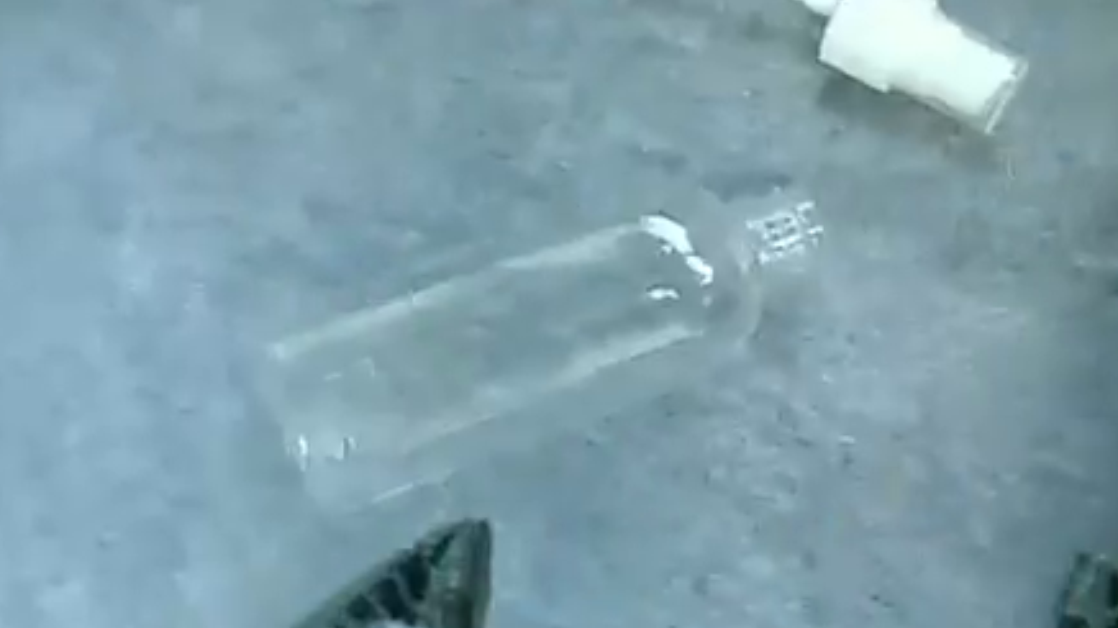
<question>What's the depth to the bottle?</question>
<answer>Approximately 10.0 in</answer>
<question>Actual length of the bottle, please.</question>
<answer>Approximately 4.9 in</answer>
